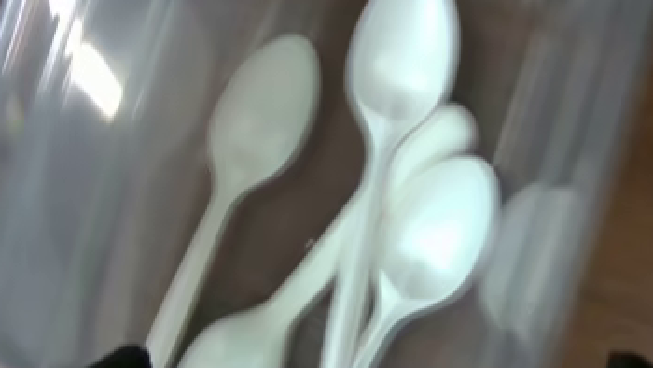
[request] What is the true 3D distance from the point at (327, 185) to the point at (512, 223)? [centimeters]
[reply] ~7.4 cm
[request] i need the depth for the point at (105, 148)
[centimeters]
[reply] 25.4 cm, roughly.
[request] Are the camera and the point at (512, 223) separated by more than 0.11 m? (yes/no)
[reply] Yes
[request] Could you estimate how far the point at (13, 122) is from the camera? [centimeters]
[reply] The depth is 25.9 cm.
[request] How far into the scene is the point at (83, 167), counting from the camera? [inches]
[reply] Estimated at 10.0 in.
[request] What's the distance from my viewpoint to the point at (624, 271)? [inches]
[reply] Its depth is about 8.9 in.
